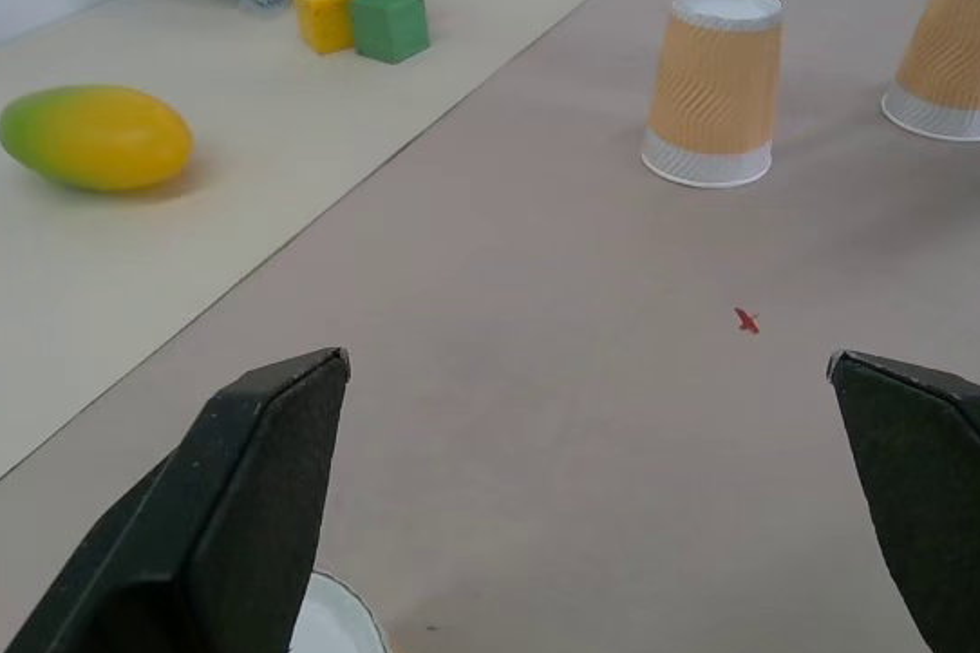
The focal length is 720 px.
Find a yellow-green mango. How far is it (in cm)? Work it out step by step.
Position in the image: (103, 138)
Endpoints: (95, 85), (95, 189)
Size in the image = 189 - 85 = 104 px
Physical size: about 5.5 cm
Depth = focal length * physical size / size in the image = 720 * 5.5 / 104 = 38.1 cm
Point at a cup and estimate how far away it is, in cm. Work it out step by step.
Position in the image: (715, 102)
Endpoints: (657, 80), (776, 92)
Size in the image = sqrt((776 - 657)^2 + (92 - 80)^2) = 120 px
Physical size: about 5.9 cm
Depth = focal length * physical size / size in the image = 720 * 5.9 / 120 = 35.4 cm
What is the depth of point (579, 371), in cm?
28.2
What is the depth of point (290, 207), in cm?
37.6
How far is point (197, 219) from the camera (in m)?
0.37
